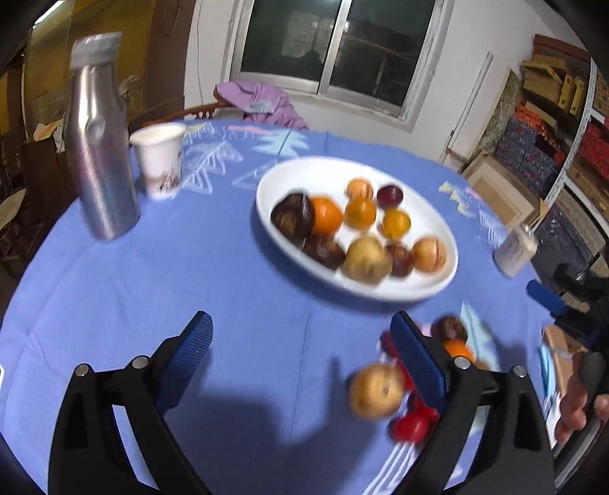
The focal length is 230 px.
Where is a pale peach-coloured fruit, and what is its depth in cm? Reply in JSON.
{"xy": [359, 187], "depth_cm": 30.8}
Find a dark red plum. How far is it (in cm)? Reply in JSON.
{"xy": [389, 196], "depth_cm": 29.9}
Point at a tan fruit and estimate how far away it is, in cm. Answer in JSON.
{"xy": [375, 390], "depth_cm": 13.1}
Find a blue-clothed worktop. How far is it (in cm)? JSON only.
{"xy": [190, 274], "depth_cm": 19.6}
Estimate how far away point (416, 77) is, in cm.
100.9
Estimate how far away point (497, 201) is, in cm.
96.2
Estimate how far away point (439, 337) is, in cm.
18.7
